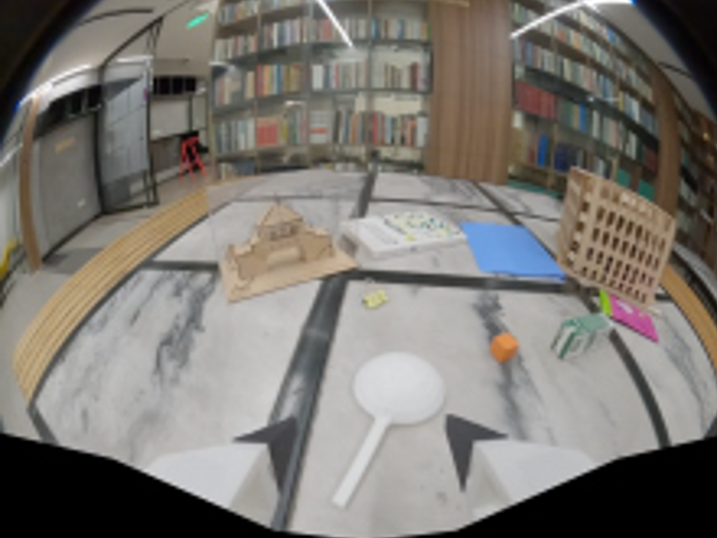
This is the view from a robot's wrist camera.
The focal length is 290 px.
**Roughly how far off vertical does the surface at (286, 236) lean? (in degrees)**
around 5°

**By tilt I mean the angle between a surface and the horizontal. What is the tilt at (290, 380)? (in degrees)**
around 0°

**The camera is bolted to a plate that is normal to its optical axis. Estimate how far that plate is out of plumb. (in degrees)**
around 29°

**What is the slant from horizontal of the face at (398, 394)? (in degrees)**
around 1°

